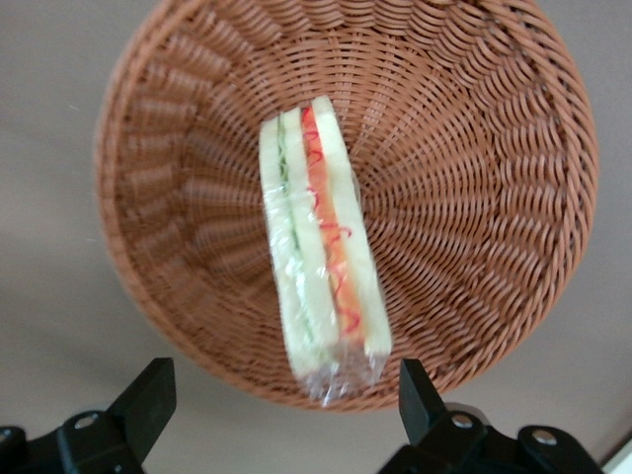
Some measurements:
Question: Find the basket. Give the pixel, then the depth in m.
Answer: column 474, row 178, 0.264 m

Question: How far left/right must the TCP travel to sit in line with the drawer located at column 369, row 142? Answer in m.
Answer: No drawer in view.

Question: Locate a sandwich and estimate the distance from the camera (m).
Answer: column 321, row 247, 0.189 m

